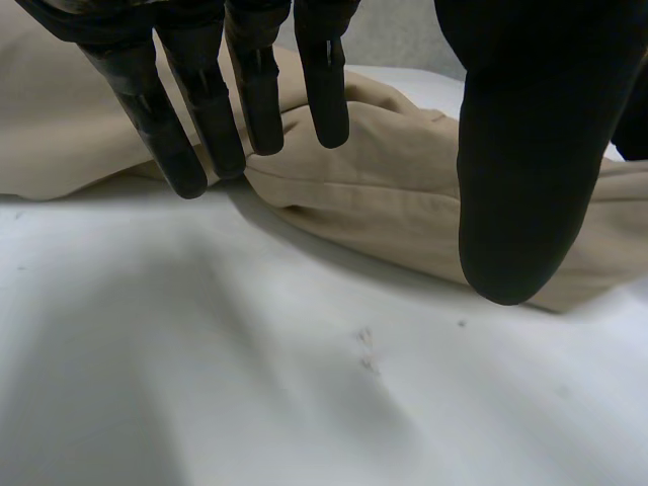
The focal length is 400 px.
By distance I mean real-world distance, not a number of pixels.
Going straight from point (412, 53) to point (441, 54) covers 95 mm.
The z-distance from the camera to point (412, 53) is 910 mm.
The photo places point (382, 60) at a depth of 879 mm.
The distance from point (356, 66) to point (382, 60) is 78 mm.
